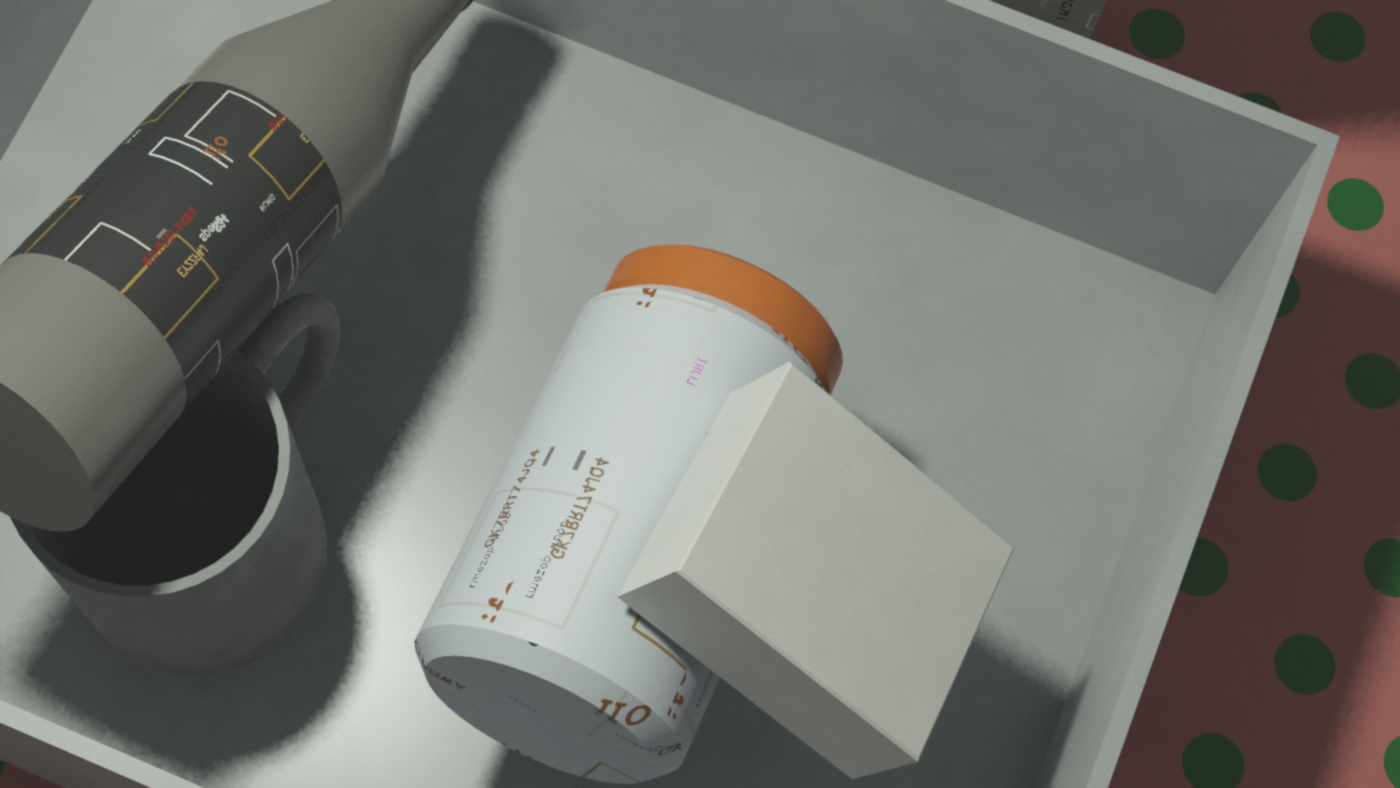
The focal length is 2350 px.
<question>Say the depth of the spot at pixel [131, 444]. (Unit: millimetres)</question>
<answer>594</answer>
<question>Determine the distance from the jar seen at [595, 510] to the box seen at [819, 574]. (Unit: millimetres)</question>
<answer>64</answer>
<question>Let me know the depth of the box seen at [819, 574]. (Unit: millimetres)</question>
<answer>609</answer>
